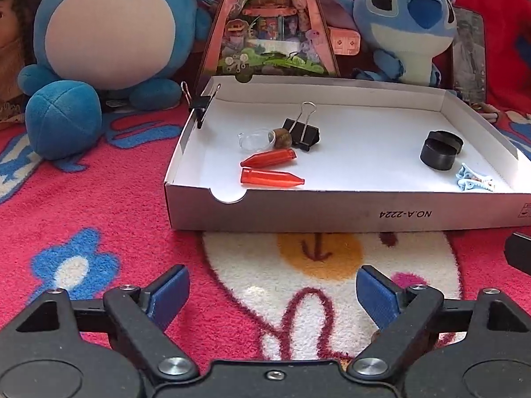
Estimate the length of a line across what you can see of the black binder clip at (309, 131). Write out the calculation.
Actual size ≈ 2.9 cm
Edge pixels: (296, 118), (318, 140)
Size in the image = sqrt((318 - 296)^2 + (140 - 118)^2) = 31 px
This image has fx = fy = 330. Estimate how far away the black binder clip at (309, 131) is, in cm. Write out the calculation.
Depth = focal length * actual size / size in the image = 330 * 2.9 / 31 = 30.9 cm
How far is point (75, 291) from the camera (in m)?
0.157
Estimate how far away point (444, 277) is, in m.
0.179
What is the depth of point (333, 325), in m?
0.154
